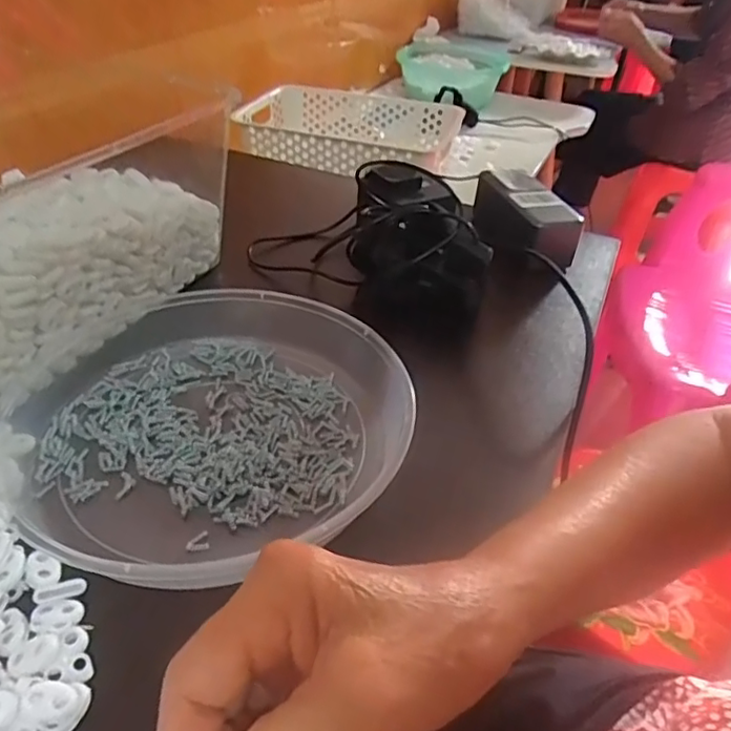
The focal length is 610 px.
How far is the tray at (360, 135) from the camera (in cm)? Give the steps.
Edges: (230, 116), (449, 147)
Real size ≈ 33.4 cm
Size in pixels = sqrt((449 - 230)^2 + (147 - 116)^2) = 221 px
Distance = focal length * real size / size in pixels = 610 * 33.4 / 221 = 92.2 cm
